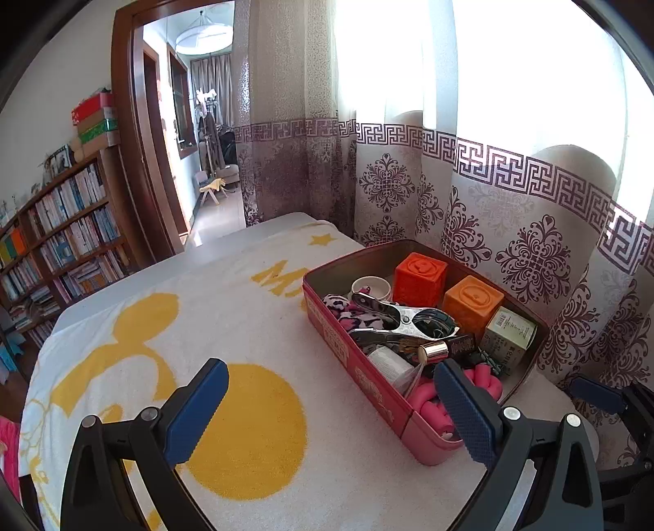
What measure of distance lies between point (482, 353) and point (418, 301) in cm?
10.5

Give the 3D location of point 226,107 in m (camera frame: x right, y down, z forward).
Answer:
(-1.612, -2.788, 2.895)

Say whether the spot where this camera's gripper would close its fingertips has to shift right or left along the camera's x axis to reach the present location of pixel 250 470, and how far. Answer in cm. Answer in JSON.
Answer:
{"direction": "left", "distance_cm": 6.9}

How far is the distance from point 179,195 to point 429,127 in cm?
267.7

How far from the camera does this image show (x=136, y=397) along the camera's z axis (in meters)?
0.222

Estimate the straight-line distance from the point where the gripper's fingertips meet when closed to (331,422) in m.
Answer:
0.116

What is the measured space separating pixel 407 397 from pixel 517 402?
12.7 centimetres

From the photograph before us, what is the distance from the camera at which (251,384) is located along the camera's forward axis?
0.244 metres

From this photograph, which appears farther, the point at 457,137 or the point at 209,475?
the point at 457,137

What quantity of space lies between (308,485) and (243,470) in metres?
0.059

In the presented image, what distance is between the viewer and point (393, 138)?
0.463 metres

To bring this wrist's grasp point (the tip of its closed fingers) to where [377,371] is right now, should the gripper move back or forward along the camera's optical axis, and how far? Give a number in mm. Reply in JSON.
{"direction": "forward", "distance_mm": 49}

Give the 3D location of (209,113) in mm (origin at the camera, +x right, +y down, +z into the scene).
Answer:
(-1777, -2535, 2692)

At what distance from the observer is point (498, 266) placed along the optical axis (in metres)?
0.299

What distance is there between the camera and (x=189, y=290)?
0.398 metres

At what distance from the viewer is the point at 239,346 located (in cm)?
29.0

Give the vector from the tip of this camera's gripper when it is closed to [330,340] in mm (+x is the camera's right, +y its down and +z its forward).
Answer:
(0, 21, 132)

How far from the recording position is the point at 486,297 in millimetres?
234

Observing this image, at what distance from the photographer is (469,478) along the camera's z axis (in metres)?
0.139

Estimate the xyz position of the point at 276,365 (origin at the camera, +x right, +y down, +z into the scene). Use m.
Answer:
(-0.060, 0.086, 0.264)

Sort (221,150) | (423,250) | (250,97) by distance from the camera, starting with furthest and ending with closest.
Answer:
(221,150) → (250,97) → (423,250)

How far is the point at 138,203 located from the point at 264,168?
3.690 feet

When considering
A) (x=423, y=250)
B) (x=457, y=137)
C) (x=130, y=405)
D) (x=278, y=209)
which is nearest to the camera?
(x=130, y=405)

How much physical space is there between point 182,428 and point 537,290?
0.427m

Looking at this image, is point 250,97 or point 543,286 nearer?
point 543,286

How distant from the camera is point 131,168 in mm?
961
